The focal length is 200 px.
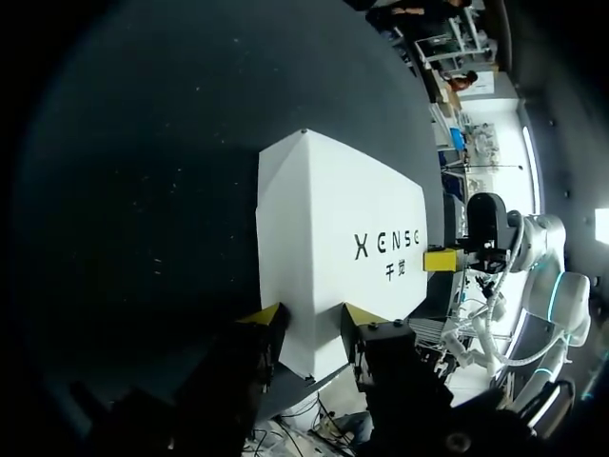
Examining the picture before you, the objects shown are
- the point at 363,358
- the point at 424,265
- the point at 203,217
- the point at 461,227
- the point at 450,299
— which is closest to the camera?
the point at 363,358

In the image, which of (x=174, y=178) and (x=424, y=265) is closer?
(x=174, y=178)

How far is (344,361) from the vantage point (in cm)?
11.6

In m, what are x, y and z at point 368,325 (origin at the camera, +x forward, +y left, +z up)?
(0.081, -0.025, -0.040)

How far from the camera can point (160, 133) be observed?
0.07 meters

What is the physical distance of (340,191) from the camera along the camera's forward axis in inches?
4.31

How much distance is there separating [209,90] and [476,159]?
486.4 centimetres

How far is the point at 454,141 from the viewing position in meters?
1.40

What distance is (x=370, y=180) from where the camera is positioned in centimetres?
13.2

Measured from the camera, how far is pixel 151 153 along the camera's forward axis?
0.236 ft

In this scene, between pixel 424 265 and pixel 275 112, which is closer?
pixel 275 112

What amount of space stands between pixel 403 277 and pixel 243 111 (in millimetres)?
190

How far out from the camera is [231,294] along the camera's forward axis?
10.9cm

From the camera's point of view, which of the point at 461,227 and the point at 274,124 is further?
the point at 461,227

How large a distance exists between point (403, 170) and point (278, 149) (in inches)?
10.15

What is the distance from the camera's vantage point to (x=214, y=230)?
0.10m

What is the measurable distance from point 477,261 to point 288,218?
0.25m

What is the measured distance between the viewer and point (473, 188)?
10.423ft

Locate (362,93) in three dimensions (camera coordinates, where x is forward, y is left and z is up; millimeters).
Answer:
(208, -64, 185)

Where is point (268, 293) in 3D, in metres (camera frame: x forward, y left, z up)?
(0.116, 0.027, -0.036)

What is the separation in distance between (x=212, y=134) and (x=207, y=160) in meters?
0.02

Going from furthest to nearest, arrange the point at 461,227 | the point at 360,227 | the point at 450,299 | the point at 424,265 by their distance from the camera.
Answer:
the point at 461,227
the point at 450,299
the point at 424,265
the point at 360,227
